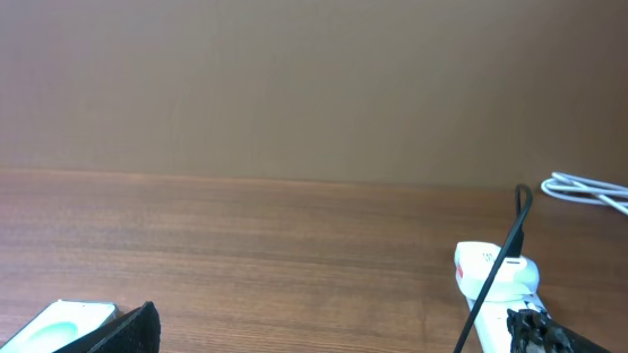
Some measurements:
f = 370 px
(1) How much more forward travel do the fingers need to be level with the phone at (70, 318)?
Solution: Approx. 7.2 in.
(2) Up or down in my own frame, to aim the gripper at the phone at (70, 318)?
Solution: It's down.
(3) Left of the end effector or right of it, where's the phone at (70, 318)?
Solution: I'm going with left.
